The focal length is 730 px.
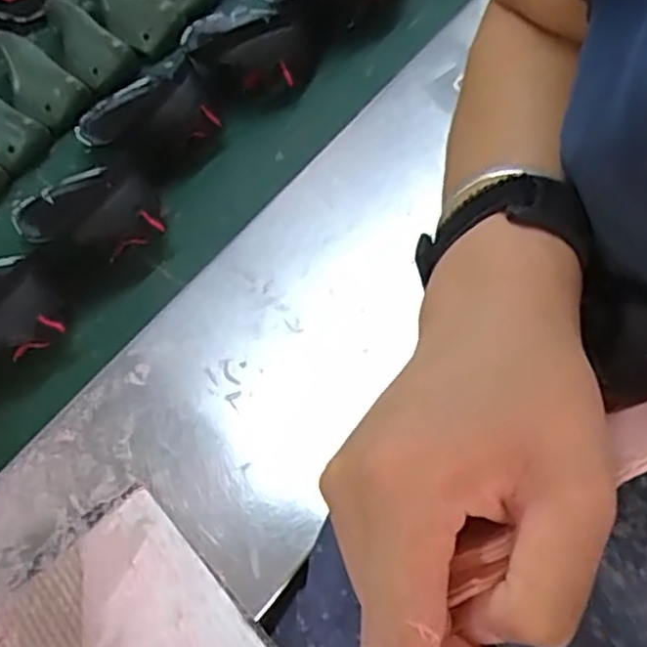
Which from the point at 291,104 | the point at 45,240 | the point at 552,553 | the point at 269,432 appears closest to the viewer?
the point at 552,553

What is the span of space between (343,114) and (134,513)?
18.22 inches

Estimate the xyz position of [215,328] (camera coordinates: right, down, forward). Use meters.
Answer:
(-0.091, 0.005, 0.610)

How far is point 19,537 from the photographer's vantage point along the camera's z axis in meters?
0.542

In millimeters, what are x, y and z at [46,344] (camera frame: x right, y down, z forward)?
(-247, 19, 635)

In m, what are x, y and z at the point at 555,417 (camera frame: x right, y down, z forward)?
(0.064, 0.026, 0.207)

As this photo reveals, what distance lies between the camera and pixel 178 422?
57.1cm

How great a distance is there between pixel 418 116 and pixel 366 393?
0.299 meters

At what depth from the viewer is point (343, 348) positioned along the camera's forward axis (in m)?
0.603

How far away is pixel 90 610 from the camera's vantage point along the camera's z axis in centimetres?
49.3

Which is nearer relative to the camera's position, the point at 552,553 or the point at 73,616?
the point at 552,553

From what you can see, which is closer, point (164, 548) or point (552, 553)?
point (552, 553)

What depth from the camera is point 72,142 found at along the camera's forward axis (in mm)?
819

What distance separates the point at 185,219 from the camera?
0.726 m

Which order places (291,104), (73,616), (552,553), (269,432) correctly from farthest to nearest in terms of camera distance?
1. (291,104)
2. (269,432)
3. (73,616)
4. (552,553)

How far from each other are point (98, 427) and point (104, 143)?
0.301 metres

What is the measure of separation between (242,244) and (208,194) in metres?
0.122

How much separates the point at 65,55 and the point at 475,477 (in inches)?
35.78

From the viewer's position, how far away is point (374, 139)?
0.714 meters

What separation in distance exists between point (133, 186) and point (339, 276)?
21.8cm

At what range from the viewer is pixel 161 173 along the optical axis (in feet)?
2.385

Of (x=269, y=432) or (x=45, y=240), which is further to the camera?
(x=45, y=240)

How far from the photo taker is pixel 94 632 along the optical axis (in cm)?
48.6
